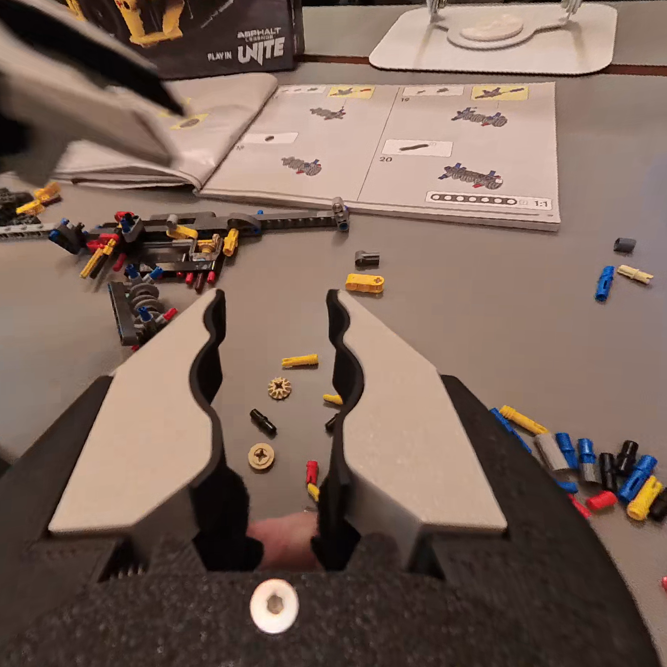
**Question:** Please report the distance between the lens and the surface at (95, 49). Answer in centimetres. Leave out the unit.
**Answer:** 17.3

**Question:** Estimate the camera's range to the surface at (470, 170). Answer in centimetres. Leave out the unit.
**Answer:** 31.5

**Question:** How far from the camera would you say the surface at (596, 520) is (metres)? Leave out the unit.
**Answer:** 0.175

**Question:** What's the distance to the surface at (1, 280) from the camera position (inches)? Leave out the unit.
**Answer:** 10.9

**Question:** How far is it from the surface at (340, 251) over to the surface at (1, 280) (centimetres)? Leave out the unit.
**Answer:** 26.5

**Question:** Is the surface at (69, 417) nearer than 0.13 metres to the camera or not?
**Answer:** Yes.

